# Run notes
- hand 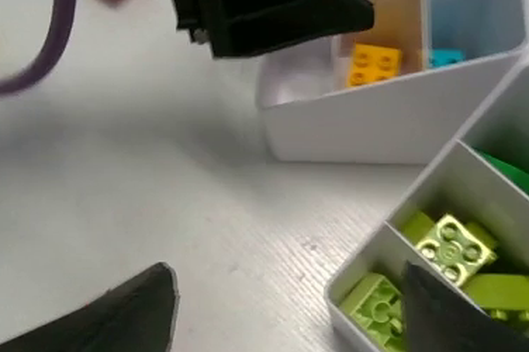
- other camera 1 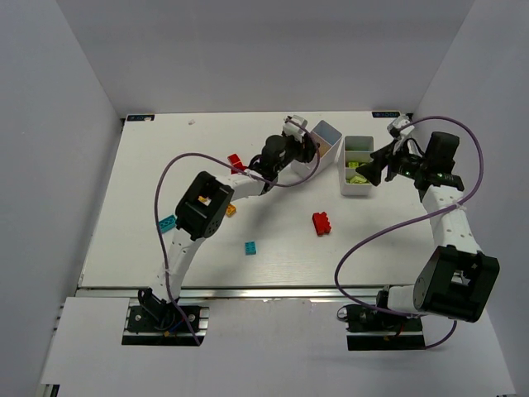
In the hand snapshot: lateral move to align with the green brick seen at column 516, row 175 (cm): 11 right
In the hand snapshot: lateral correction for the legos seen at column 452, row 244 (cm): 8 right
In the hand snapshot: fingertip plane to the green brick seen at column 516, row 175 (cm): 12
